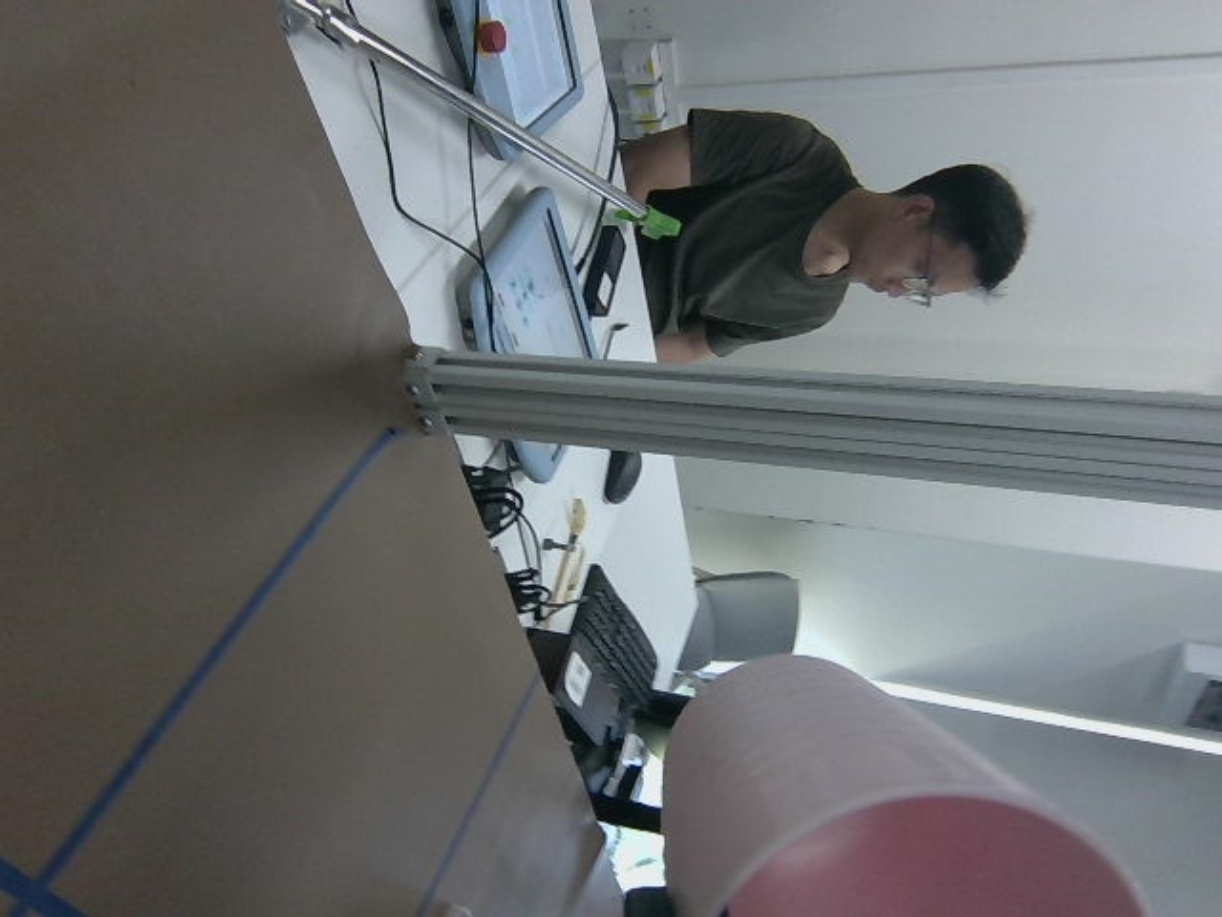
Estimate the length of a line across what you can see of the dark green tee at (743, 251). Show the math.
Actual size ~ 45.6 cm
Opposite edges: (732, 350), (759, 112)
Size in pixels = sqrt((759 - 732)**2 + (350 - 112)**2) = 240 px
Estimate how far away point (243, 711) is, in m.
0.538
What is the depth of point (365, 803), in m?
0.670
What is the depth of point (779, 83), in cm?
236.6
